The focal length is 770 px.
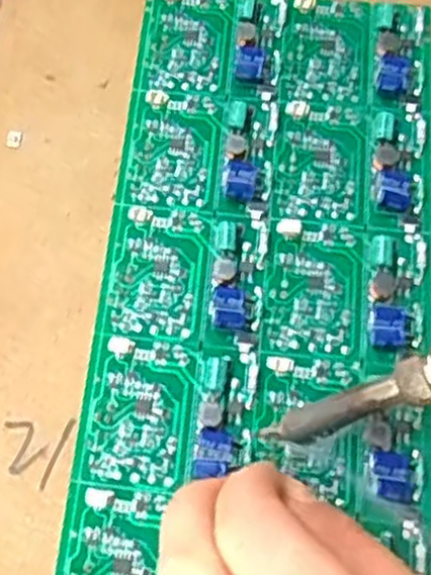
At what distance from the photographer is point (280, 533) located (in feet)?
0.598

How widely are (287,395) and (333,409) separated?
22mm

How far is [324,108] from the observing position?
0.273 metres

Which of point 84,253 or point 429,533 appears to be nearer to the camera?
point 429,533

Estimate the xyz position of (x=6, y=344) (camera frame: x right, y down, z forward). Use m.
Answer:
(-0.071, 0.019, 0.262)

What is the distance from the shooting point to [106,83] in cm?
29.1

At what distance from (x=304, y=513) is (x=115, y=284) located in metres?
0.091

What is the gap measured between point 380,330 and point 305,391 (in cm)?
3.0

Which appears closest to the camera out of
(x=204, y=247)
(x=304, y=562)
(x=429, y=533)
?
(x=304, y=562)

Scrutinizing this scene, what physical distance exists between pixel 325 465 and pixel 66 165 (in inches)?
5.40

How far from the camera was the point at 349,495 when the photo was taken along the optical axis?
238 millimetres

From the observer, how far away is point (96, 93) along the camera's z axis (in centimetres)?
29.0

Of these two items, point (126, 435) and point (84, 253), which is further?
point (84, 253)

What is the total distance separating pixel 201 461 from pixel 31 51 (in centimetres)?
17.1

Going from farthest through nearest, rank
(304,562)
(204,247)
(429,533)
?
(204,247), (429,533), (304,562)

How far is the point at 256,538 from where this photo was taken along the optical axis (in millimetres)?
182

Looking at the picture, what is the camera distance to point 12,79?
0.955 feet

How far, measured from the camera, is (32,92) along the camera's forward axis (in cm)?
29.0

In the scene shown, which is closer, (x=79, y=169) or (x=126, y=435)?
(x=126, y=435)

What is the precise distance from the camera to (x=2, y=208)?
10.86 inches

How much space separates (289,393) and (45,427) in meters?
0.080

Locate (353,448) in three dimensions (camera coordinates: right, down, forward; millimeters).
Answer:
(41, 47, 240)

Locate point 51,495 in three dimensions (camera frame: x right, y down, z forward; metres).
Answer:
(-0.052, 0.065, 0.250)
